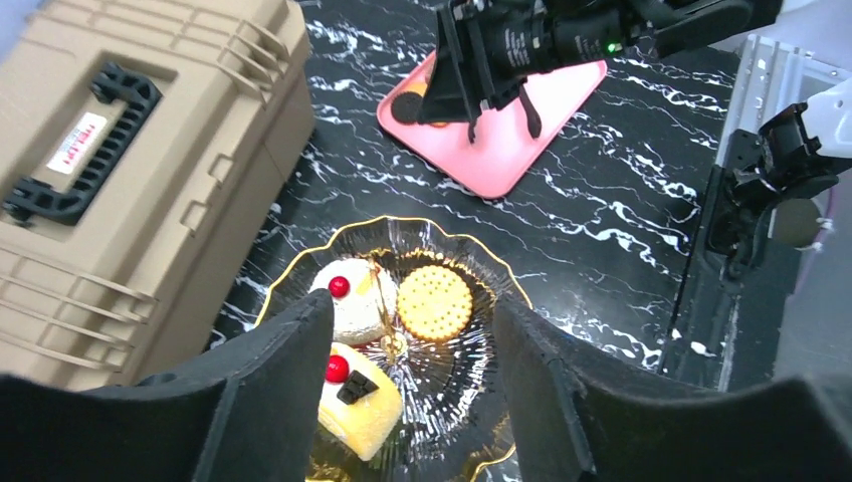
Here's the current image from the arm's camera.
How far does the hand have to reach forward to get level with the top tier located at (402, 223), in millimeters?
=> 116
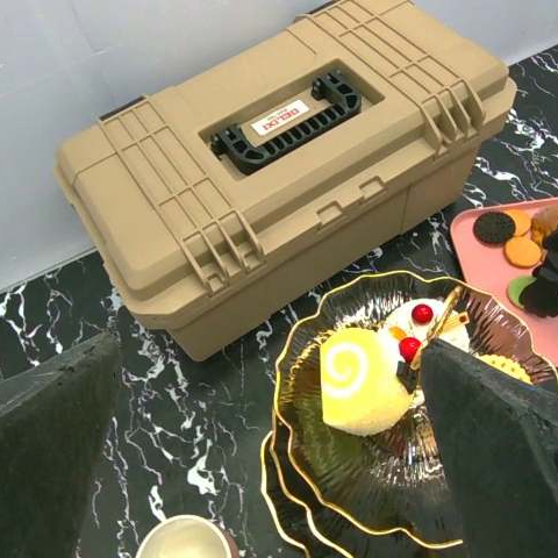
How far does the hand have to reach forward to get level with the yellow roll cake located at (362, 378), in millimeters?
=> 59
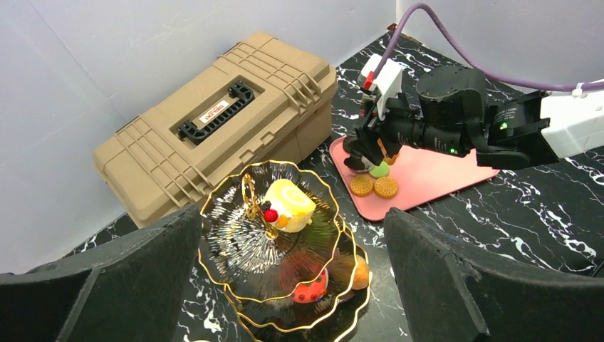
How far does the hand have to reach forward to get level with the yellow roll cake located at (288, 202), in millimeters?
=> 111
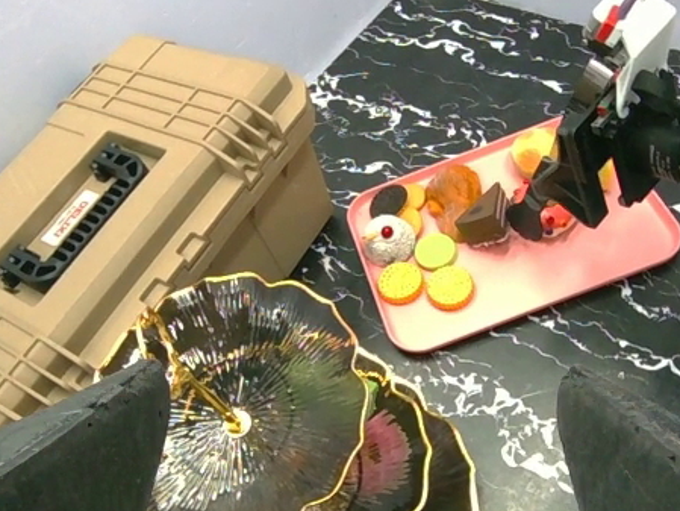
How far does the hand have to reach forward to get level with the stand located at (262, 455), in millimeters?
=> 81
